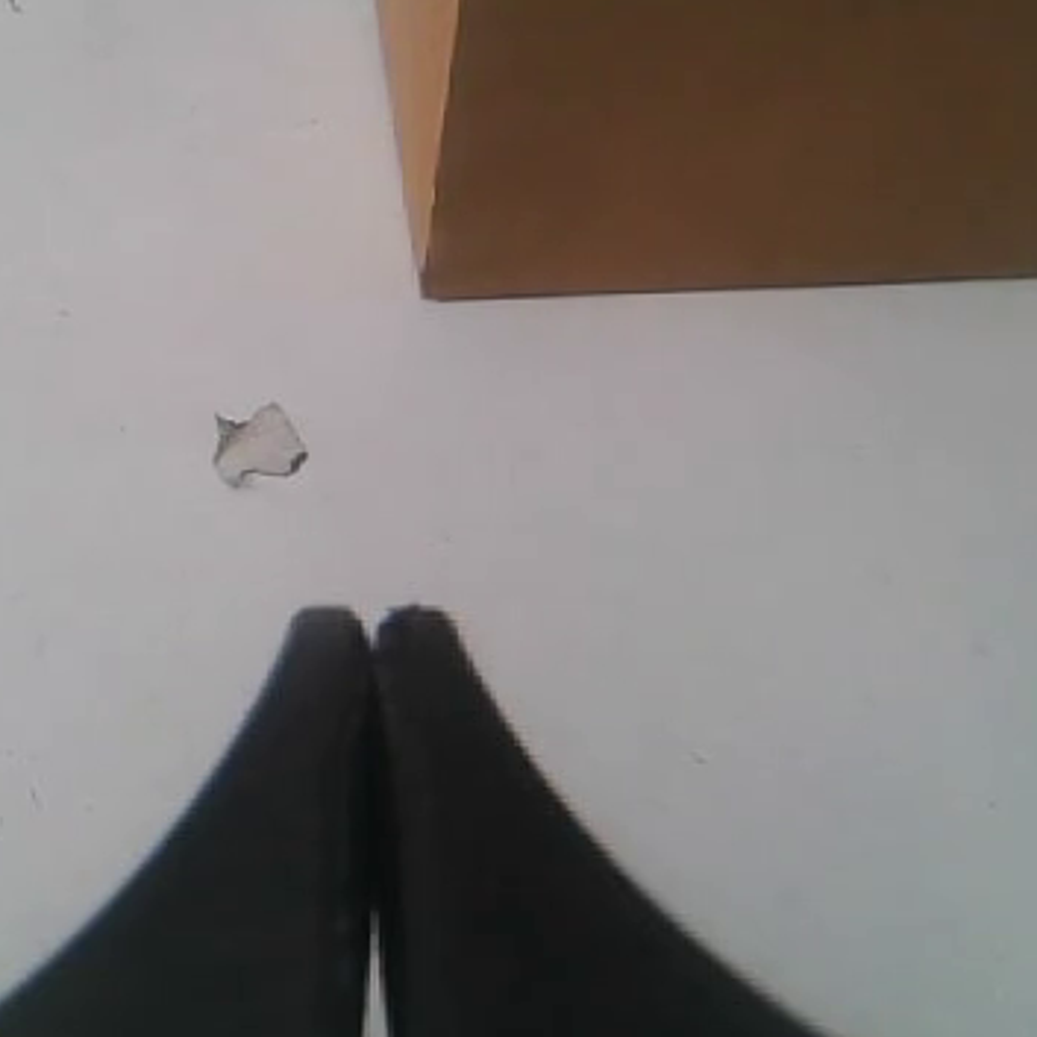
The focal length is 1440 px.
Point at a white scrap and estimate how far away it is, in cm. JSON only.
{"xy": [259, 442], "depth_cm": 33.9}
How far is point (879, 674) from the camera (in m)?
0.29
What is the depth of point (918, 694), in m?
0.29
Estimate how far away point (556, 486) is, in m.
0.33
